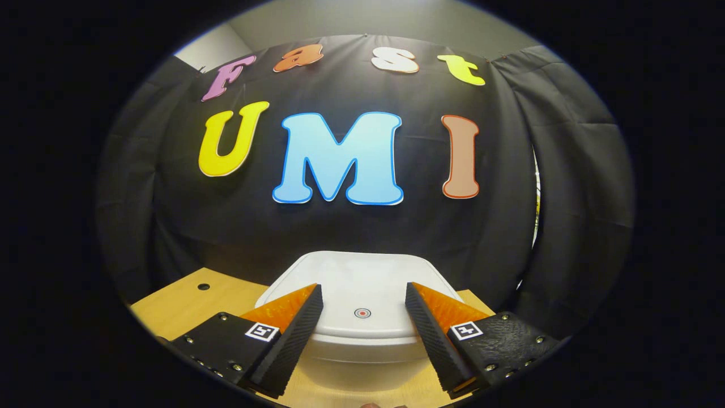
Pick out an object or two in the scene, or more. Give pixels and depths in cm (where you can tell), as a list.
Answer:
- pale wooden table [181,300]
- white plastic desktop bin [362,329]: 11.3 cm

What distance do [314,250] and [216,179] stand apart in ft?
1.415

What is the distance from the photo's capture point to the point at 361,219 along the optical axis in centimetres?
47.0

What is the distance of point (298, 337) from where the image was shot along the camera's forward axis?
0.243 ft

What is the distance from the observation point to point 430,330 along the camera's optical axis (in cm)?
7.7

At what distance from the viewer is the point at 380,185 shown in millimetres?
445

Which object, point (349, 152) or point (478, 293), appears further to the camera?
point (478, 293)

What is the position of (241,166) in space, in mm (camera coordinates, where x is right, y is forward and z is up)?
(-378, 442, 149)

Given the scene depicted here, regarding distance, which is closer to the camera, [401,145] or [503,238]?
[401,145]

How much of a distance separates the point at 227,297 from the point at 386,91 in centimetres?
90.3

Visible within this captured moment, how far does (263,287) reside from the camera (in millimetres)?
519

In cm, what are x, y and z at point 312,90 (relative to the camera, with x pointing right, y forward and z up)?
(-16.9, 44.0, 43.3)

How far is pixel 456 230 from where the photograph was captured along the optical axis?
0.523 m

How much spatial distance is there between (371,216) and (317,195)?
6.03 inches

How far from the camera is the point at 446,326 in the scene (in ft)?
0.245

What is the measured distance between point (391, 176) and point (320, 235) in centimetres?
25.8

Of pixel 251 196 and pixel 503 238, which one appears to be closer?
pixel 251 196

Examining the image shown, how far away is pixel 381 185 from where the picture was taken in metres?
0.445
